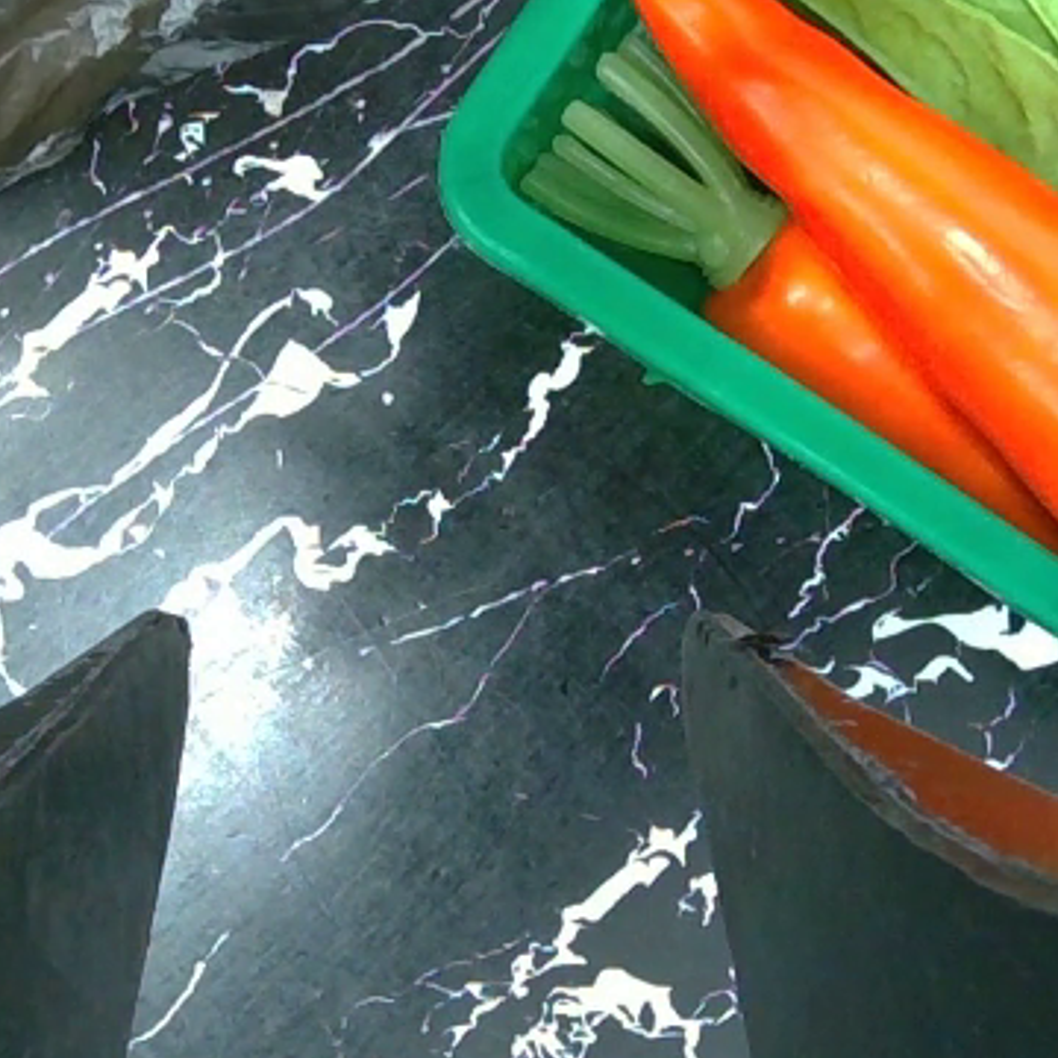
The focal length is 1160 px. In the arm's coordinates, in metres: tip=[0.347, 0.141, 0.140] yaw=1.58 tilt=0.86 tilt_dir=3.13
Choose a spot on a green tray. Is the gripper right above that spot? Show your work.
Green tray: at (639, 301)
Going straight down, the gripper lands at: (433, 575)
Gap right in the image ~ 0.039 m
Gap up in the image ~ 0.056 m
Image right, in the arm's axes = (cos(yaw), sin(yaw)) = (cos(1.58), sin(1.58)) = (-0.009, 1.000)
Image up, in the arm's axes = (-sin(yaw), cos(yaw)) = (-1.000, -0.009)
Move = gap right * image right + gap up * image up = 0.039 * (-0.009, 1.000) + 0.056 * (-1.000, -0.009) = (-0.056, 0.038) m
New position = tip + move = (0.347, 0.141) + (-0.056, 0.038) = (0.291, 0.179) m
Distance to move = sqrt((-0.056)**2 + 0.038**2) = 0.068 m
Lined up (within 0.02 m)? 0.068 >= 0.02, so no
